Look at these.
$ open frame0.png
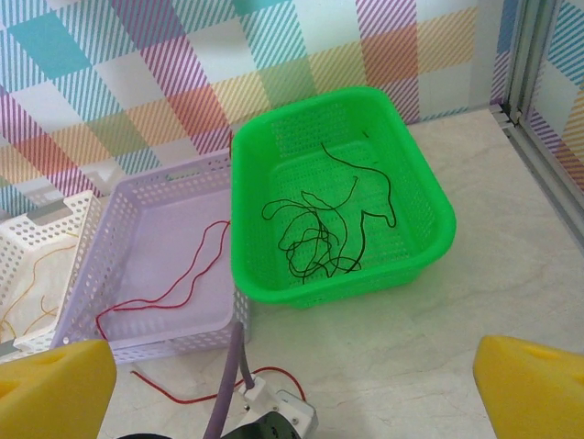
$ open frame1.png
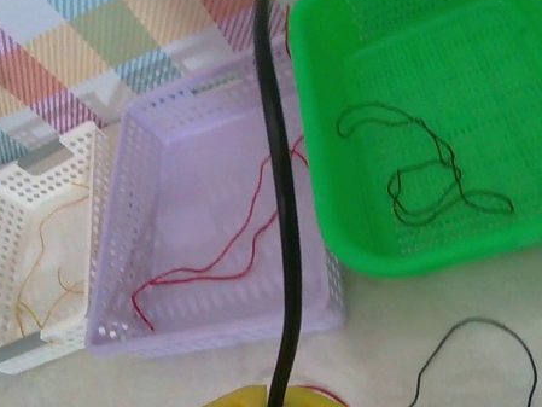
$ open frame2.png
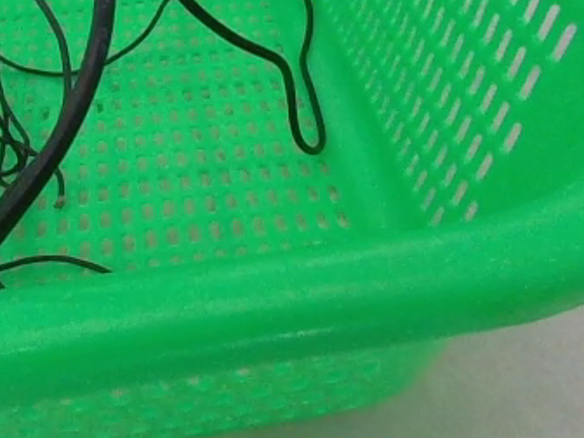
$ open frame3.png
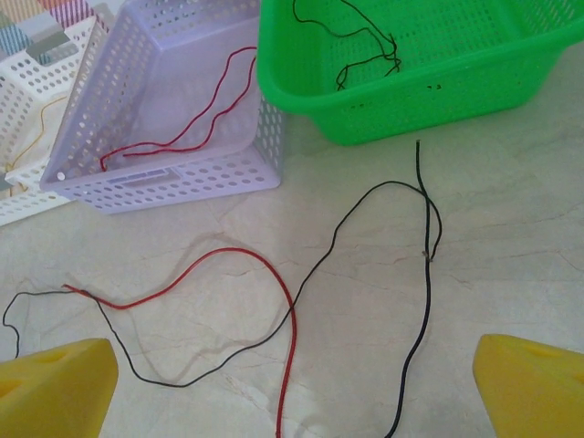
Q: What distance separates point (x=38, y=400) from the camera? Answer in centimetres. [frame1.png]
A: 55.3cm
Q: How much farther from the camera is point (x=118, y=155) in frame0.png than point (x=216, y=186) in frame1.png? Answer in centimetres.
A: 14.1cm
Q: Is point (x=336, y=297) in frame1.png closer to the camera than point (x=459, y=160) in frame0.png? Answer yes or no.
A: Yes
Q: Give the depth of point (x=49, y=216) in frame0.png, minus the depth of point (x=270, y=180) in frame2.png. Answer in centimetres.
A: 46.0cm
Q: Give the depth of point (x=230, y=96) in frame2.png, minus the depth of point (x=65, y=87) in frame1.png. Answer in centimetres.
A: -47.4cm
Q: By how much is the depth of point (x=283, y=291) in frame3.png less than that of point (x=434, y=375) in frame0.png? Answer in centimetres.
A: 8.0cm
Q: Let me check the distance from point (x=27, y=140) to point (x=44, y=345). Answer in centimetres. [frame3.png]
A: 37.7cm
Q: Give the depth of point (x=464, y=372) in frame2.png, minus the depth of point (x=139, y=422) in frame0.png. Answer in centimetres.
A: -26.2cm
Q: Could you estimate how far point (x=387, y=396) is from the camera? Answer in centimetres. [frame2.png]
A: 16.6cm
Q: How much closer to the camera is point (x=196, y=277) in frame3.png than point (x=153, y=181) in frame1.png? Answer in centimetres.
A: 28.0cm
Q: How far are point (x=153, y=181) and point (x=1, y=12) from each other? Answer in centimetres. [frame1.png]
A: 29.1cm
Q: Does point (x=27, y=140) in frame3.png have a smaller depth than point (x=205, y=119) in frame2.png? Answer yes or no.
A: No
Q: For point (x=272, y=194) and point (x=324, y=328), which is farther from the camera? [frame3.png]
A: Point (x=272, y=194)
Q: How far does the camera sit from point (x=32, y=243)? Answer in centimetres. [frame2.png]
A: 20.4cm
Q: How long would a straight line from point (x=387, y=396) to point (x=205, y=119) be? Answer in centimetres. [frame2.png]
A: 12.5cm
